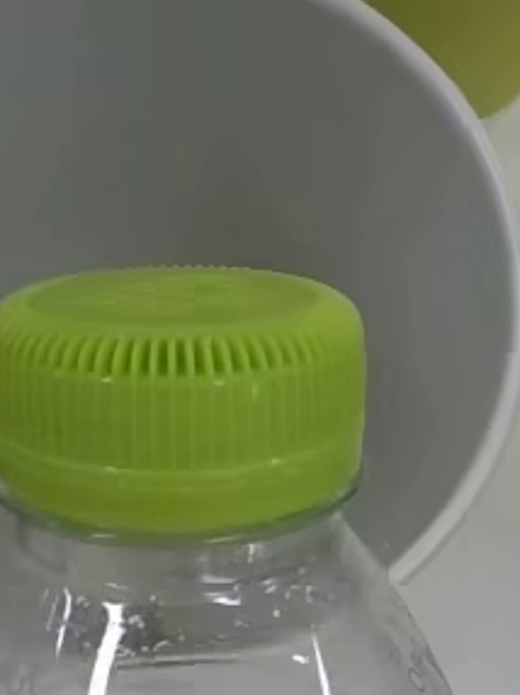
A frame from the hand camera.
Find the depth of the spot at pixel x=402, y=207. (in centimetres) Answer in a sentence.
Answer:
The spot at pixel x=402, y=207 sits 30.8 cm from the camera.
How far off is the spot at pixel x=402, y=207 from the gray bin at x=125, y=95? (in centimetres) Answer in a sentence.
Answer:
The distance from the gray bin at x=125, y=95 to the spot at pixel x=402, y=207 is 10.0 cm.
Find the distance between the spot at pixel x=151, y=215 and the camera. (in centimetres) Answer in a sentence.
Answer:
The spot at pixel x=151, y=215 appears at a camera distance of 38.3 cm.
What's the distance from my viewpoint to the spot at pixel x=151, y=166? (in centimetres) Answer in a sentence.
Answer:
In camera coordinates, the spot at pixel x=151, y=166 has a depth of 36.0 cm.
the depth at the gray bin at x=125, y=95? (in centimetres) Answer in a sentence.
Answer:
The z-distance from the camera to the gray bin at x=125, y=95 is 33.2 cm.
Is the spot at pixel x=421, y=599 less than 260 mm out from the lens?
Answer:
no
